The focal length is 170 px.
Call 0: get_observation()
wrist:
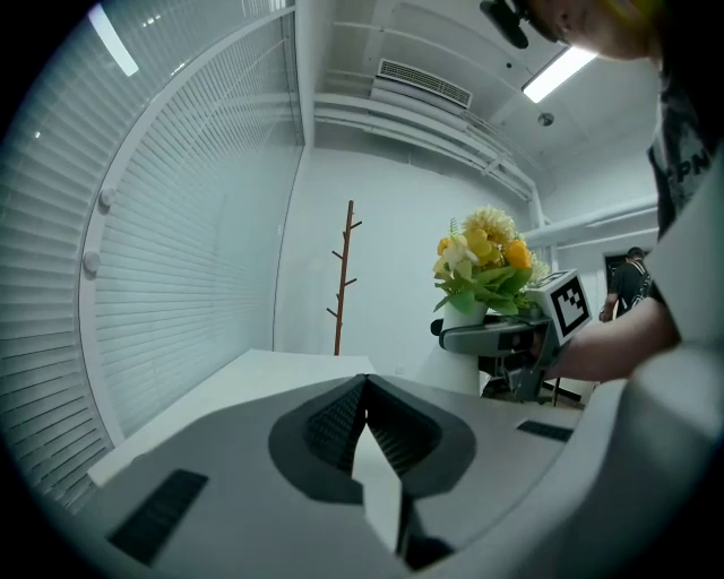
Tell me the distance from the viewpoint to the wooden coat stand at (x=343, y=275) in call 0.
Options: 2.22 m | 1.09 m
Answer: 1.09 m
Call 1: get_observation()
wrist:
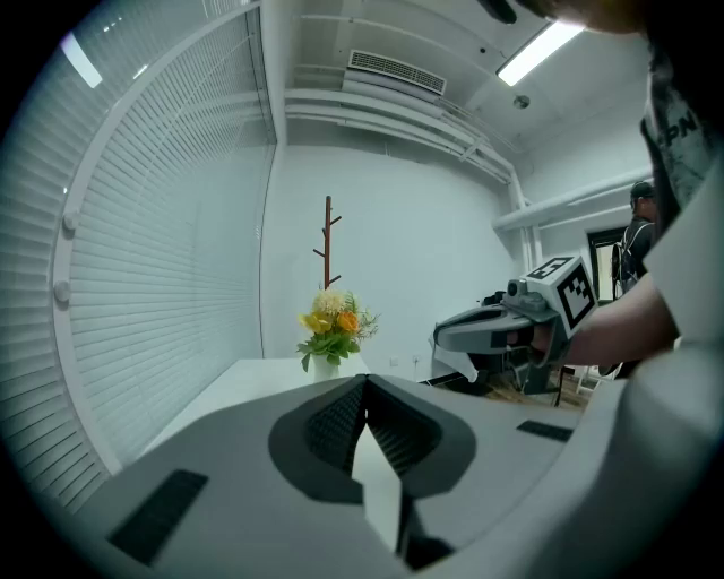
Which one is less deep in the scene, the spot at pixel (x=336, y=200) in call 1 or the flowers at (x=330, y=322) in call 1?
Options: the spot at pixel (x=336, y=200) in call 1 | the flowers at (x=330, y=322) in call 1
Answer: the flowers at (x=330, y=322) in call 1
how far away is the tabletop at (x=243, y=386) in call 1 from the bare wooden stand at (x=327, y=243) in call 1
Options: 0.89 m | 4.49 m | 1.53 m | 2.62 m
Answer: 0.89 m
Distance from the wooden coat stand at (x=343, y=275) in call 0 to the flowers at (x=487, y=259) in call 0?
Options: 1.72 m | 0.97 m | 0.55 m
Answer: 0.97 m
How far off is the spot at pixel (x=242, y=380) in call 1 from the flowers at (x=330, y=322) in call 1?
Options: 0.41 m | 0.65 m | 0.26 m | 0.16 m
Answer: 0.65 m
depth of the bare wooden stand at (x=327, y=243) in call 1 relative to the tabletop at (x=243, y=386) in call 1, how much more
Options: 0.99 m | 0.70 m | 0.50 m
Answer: 0.50 m
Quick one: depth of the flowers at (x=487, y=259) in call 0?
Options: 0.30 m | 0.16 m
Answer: 0.16 m
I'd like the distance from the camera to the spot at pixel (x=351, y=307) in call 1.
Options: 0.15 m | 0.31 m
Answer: 0.31 m
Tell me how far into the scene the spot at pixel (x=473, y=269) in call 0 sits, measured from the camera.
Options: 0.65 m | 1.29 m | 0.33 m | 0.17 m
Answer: 0.17 m
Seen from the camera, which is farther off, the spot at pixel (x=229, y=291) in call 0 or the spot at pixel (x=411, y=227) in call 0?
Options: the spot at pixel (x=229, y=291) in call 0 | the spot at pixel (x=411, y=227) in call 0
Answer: the spot at pixel (x=411, y=227) in call 0
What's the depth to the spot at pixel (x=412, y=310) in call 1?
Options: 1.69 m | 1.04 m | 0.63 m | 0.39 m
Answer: 1.69 m
